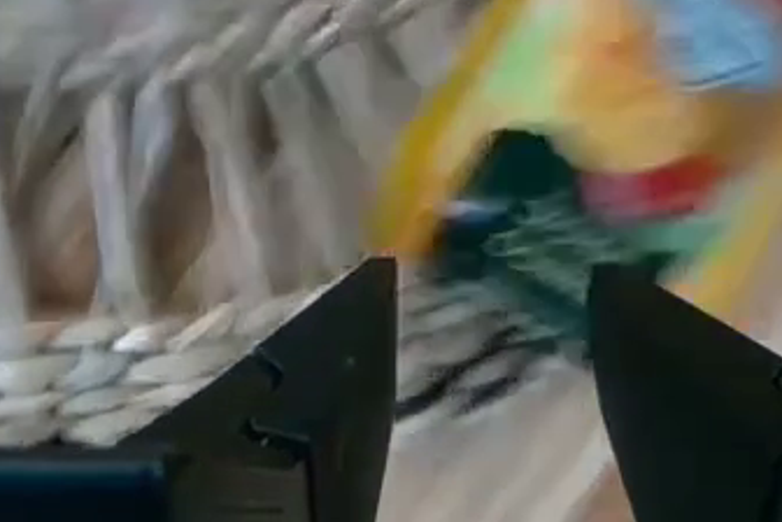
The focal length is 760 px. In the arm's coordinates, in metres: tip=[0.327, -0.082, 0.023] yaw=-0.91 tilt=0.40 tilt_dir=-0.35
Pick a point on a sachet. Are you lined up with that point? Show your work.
Sachet: pixel (643, 94)
Spot straight below the gripper: (477, 279)
Offset right in the image ≈ 0.024 m
Offset up in the image ≈ 0.029 m
Image right, in the arm's axes = (cos(yaw), sin(yaw)) = (cos(-0.91), sin(-0.91)) = (0.614, -0.790)
Image up, in the arm's axes = (-sin(yaw), cos(yaw)) = (0.790, 0.614)
Move = offset right × image right + offset up × image up = 0.024 × (0.614, -0.790) + 0.029 × (0.790, 0.614) = (0.038, -0.001) m
Target = tip + move = (0.327, -0.082) + (0.038, -0.001) = (0.365, -0.083) m
Length of the move = √(0.038² + (-0.001)²) = 0.038 m
Lined up (within 0.02 m)? 0.038 ≥ 0.02, so no
